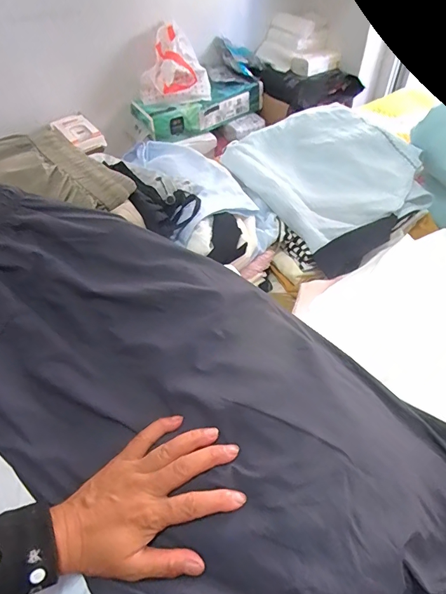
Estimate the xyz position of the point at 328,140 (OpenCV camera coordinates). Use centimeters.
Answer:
(17.3, -25.7, 63.3)

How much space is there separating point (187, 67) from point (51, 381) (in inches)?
52.06

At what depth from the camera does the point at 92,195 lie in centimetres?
45.9

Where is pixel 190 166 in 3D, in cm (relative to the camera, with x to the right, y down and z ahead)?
(-5.0, -20.3, 59.8)

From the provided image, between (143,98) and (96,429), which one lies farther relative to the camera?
(143,98)

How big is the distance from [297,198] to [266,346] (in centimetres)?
30.2

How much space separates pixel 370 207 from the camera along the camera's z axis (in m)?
0.580

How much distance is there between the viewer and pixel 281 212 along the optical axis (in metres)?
0.600

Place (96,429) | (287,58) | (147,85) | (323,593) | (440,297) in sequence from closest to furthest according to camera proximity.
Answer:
1. (323,593)
2. (96,429)
3. (440,297)
4. (147,85)
5. (287,58)

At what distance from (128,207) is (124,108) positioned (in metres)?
1.157

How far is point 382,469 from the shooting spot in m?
0.311

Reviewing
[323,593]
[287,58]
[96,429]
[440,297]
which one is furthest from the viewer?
[287,58]

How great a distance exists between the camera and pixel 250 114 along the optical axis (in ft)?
5.122

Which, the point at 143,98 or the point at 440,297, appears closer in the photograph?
the point at 440,297

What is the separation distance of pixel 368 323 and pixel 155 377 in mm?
317

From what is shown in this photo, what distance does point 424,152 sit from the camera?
0.606 meters

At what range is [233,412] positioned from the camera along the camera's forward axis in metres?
0.337

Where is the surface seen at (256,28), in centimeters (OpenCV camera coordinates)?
(14.2, -112.1, 160.8)

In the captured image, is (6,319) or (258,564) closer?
(258,564)

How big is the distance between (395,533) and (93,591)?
0.750ft

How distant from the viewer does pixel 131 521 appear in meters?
0.294

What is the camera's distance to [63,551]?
289 millimetres

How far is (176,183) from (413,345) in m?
0.395
